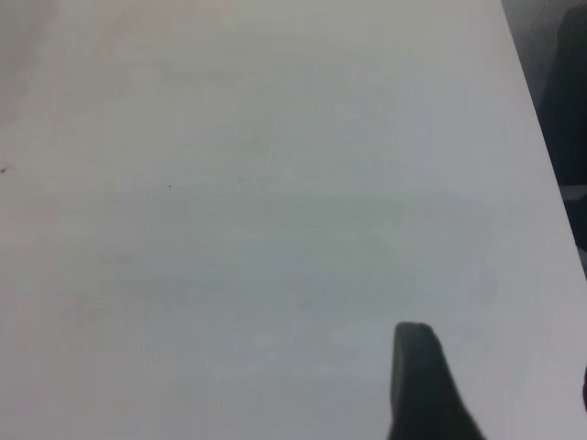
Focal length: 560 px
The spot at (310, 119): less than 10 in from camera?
No
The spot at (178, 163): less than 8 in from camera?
No
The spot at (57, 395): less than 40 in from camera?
Yes
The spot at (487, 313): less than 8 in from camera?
No
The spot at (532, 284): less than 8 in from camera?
No
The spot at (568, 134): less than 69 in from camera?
Yes
